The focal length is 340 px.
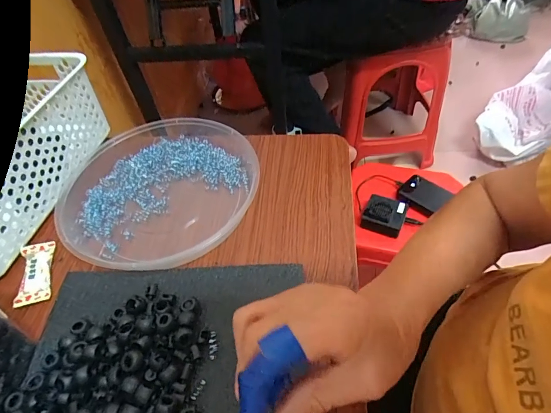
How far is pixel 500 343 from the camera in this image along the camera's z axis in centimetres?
26.0

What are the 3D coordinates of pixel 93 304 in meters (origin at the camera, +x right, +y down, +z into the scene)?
(-0.181, 0.098, 0.340)

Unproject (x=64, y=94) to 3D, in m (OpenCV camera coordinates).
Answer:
(-0.264, -0.140, 0.429)

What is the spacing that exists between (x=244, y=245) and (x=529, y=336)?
261 mm

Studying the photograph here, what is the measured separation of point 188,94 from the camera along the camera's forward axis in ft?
4.530

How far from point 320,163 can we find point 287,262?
0.155 meters

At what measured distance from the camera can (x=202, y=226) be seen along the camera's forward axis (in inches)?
15.89

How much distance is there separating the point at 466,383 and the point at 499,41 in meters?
1.814

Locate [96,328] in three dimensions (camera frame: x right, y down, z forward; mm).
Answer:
(-162, 111, 309)

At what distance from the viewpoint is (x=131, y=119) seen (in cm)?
93.4

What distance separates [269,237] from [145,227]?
0.149 m

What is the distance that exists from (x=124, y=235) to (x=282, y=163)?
0.214m

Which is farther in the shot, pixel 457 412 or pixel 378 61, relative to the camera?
pixel 378 61

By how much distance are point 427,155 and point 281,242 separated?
3.032ft

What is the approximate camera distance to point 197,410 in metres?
0.268

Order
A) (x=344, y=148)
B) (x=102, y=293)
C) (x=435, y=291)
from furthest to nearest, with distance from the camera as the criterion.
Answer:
(x=344, y=148)
(x=102, y=293)
(x=435, y=291)

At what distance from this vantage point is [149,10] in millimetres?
719

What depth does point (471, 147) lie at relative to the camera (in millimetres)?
1196

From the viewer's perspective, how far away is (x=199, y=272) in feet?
1.157

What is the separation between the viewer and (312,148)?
18.60 inches

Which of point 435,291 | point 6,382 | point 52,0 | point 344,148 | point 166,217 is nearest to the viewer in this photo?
point 435,291

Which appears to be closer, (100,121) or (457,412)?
(457,412)

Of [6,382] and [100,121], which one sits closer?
[6,382]
